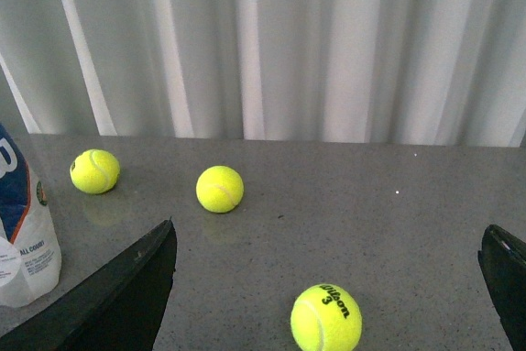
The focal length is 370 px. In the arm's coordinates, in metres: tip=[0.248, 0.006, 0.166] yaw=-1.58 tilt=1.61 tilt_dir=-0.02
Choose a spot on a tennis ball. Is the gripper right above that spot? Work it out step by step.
Tennis ball: at (325, 316)
Where the gripper would land: below the picture
Offset right in the picture ≈ 0.018 m
Offset up in the picture ≈ 0.136 m
Picture right, in the arm's axes = (cos(yaw), sin(yaw)) = (cos(-1.58), sin(-1.58)) = (-0.009, -1.000)
Picture up, in the arm's axes = (-sin(yaw), cos(yaw)) = (1.000, -0.009)
Move = offset right × picture right + offset up × picture up = 0.018 × (-0.009, -1.000) + 0.136 × (1.000, -0.009) = (0.136, -0.019) m
New position = tip + move = (0.248, 0.006) + (0.136, -0.019) = (0.384, -0.013) m
Distance to move = √(0.136² + (-0.019)²) = 0.137 m
Lined up (within 0.02 m)? 0.137 ≥ 0.02, so no
